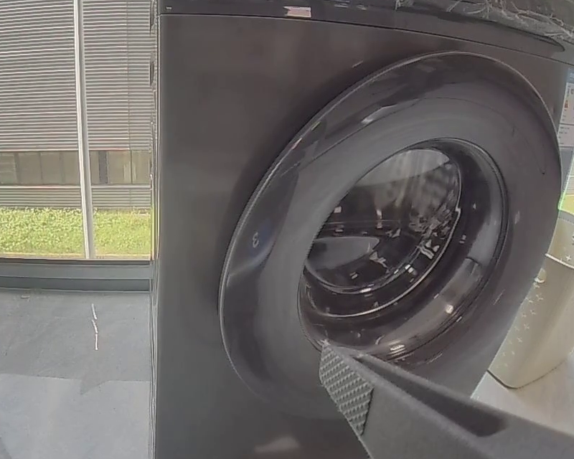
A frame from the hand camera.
Query: Which of the two, the point at (65, 70) or the machine at (353, 177), is further from the camera?
Result: the point at (65, 70)
Query: From this vantage point, how far off is the point at (55, 21) in centimeters?
Result: 68.0 centimetres
Query: Say which is nearer to the lens: the point at (424, 77) or the point at (366, 346).
Result: the point at (424, 77)
Query: Okay, the point at (123, 312) versus the point at (285, 376): which one's closer to the camera?
Result: the point at (285, 376)
Query: what depth is the point at (201, 254) at
(Unit: centimeters)
Result: 36.6 centimetres
Query: Any idea how far the point at (65, 70) is from the machine at (353, 177) in centimeters?
Result: 77.1 centimetres
